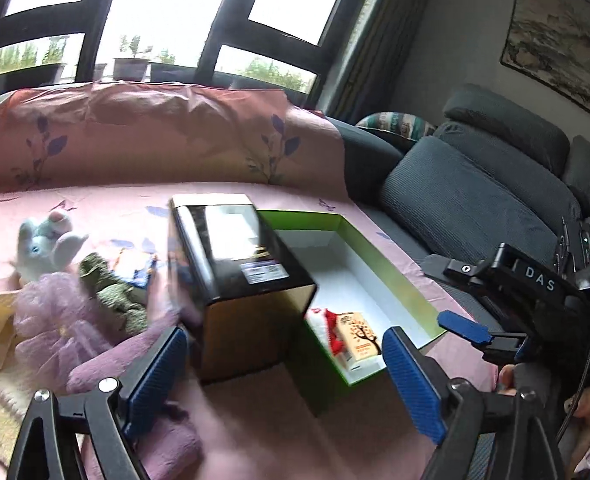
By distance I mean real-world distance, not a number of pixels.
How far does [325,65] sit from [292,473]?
5.429ft

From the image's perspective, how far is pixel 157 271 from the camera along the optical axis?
31.2 cm

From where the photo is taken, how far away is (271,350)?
0.761 feet

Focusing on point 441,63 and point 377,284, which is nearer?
point 377,284

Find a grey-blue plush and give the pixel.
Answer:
[47,244]

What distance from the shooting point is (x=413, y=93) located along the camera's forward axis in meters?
1.19

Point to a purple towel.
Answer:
(112, 372)

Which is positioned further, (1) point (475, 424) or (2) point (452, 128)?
(2) point (452, 128)

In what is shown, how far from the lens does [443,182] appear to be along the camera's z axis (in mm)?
755

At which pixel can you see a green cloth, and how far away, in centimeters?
(112,290), 19.4 centimeters

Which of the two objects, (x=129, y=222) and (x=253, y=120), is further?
(x=253, y=120)

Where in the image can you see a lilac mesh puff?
(56,315)

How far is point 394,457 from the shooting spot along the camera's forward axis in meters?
0.19

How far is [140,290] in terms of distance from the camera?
24.9 centimetres

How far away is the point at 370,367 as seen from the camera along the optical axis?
0.896ft

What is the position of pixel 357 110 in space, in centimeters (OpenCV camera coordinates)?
(32.7, -67.4, 124.7)

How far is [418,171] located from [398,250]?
0.34 m

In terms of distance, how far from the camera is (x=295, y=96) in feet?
4.67

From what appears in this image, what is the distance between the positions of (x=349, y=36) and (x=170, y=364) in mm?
1579

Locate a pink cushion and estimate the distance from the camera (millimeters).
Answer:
(147, 138), 488 millimeters

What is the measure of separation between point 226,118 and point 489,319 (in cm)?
85.1

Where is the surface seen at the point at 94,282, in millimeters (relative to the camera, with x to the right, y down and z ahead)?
(-186, 36, 194)
